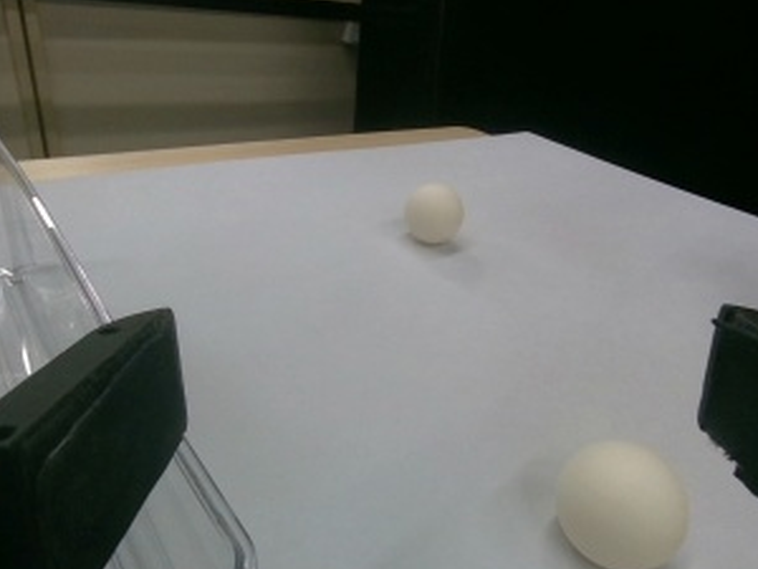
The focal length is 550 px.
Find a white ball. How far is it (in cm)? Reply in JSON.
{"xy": [622, 496], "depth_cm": 16.1}
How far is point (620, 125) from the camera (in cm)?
95.1
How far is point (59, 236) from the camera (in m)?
0.162
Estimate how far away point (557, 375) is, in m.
0.264
